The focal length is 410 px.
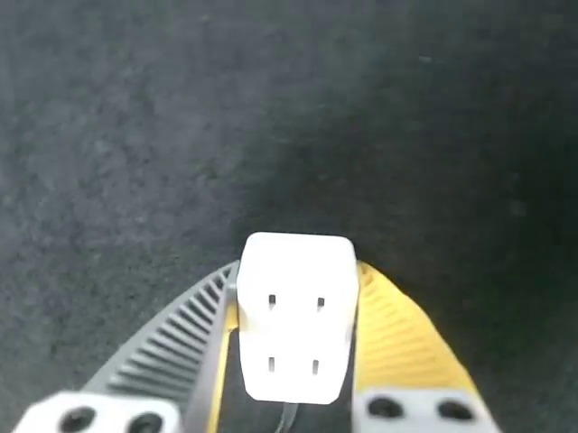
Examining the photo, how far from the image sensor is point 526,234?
0.336ft

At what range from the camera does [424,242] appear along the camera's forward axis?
10.6cm

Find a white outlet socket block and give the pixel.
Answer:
(294,334)

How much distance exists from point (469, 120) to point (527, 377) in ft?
0.277

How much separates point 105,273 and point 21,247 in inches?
0.93

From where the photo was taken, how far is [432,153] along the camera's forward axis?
9.5 centimetres

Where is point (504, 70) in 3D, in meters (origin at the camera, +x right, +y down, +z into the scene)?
(0.047, -0.030, 0.086)

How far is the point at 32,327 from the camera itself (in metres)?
0.129

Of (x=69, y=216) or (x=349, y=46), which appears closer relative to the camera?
(x=349, y=46)

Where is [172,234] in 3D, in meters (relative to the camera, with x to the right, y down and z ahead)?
(-0.029, 0.006, 0.110)

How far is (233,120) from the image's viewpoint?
0.094 meters

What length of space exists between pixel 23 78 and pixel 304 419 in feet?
0.422

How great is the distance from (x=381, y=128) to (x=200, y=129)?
0.042 metres

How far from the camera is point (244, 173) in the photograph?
100mm

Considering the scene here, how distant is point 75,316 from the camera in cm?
12.6

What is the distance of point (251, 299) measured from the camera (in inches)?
4.14

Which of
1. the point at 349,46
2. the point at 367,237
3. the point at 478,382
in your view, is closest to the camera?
the point at 349,46
